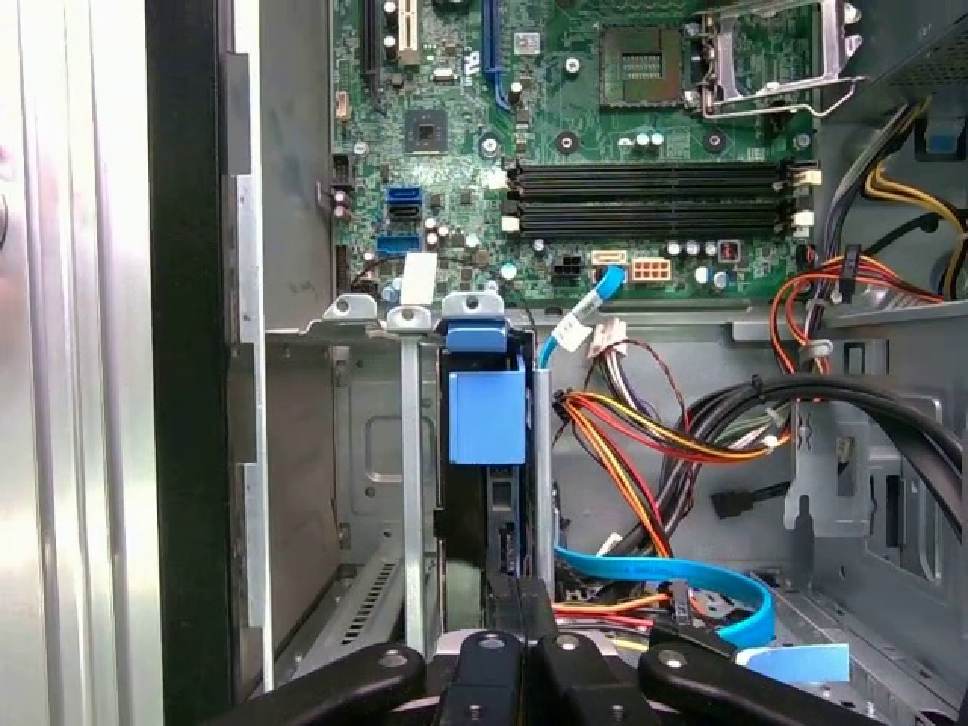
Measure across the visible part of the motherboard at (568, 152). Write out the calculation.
True size ≈ 24.3 cm
Endpoints: (335, 152), (811, 152)
Size in the image = 811 − 335 = 476 px
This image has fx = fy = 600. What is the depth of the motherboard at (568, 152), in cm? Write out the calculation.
Distance from the camera = focal length × true size ÷ size in the image = 600 × 24.3 ÷ 476 = 30.6 cm
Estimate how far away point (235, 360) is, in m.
0.16
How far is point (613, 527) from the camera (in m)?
0.32
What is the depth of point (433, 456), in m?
0.17
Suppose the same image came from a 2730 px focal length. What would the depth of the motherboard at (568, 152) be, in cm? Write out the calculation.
Distance from the camera = focal length × true size ÷ size in the image = 2730 × 24.3 ÷ 476 = 139.4 cm
